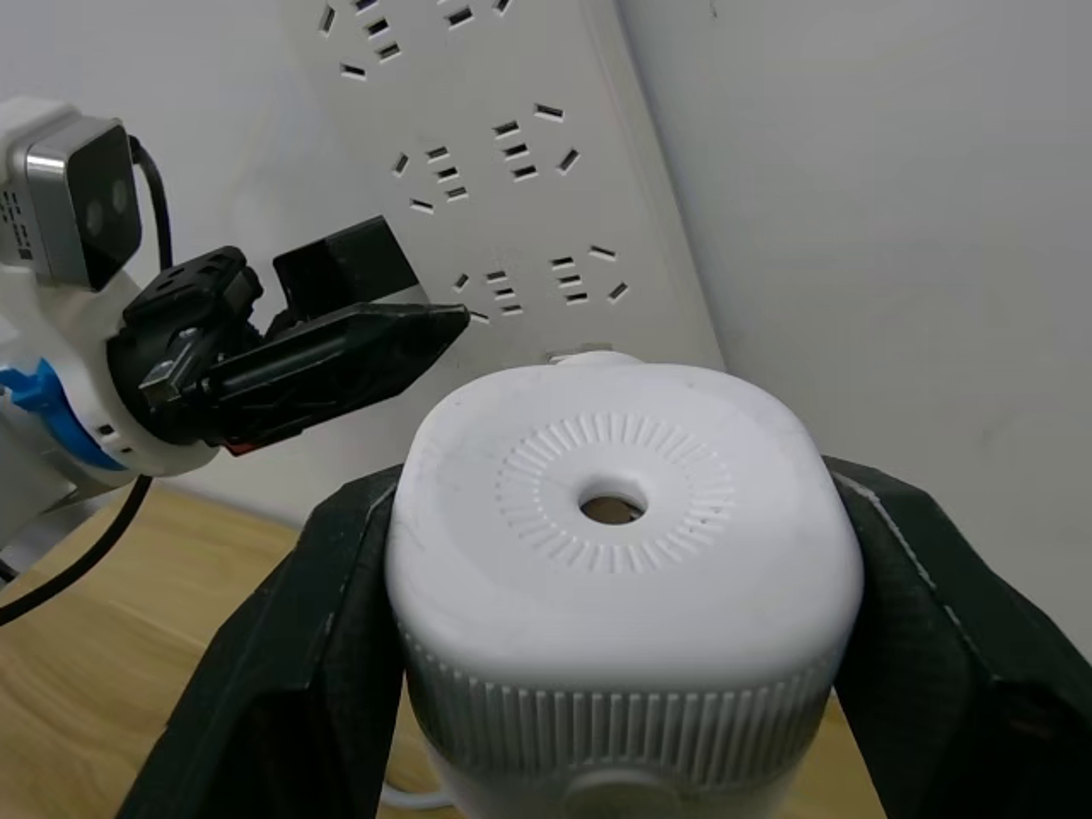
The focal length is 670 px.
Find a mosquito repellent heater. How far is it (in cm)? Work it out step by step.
Position in the image: (623, 558)
Opposite edges: (389, 586), (860, 586)
Span in pixels = 860 - 389 = 471 px
Physical span ~ 5.0 cm
Distance = focal length * physical span / span in pixels = 670 * 5.0 / 471 = 7.1 cm
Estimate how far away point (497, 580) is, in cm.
6.8
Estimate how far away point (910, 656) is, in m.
0.066
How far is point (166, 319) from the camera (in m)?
0.204
